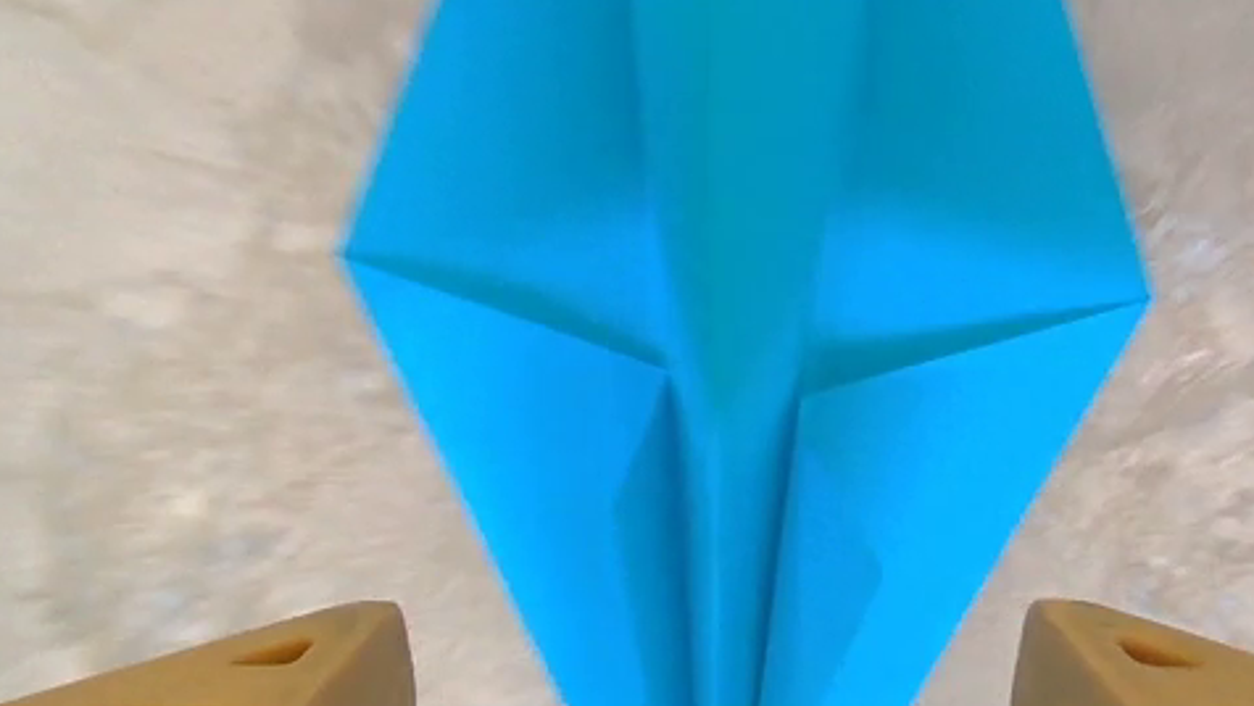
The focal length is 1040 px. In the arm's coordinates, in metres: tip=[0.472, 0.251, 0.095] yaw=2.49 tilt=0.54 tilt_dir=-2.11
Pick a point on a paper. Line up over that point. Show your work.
Paper: at (746, 262)
Going straight down, the gripper lands at: (750, 522)
Gap right in the image: about 0.000 m
Gap up in the image: about 0.041 m
Image right, in the arm's axes = (cos(yaw), sin(yaw)) = (cos(2.49), sin(2.49)) = (-0.795, 0.606)
Image up, in the arm's axes = (-sin(yaw), cos(yaw)) = (-0.606, -0.795)
Move = gap right * image right + gap up * image up = 0.000 * (-0.795, 0.606) + 0.041 * (-0.606, -0.795) = (-0.025, -0.033) m
Goal = tip + move = (0.472, 0.251) + (-0.025, -0.033) = (0.447, 0.218) m
Distance to move = sqrt((-0.025)^2 + (-0.033)^2) = 0.041 m
Lined up already (within 0.02 m)? 0.041 >= 0.02, so no
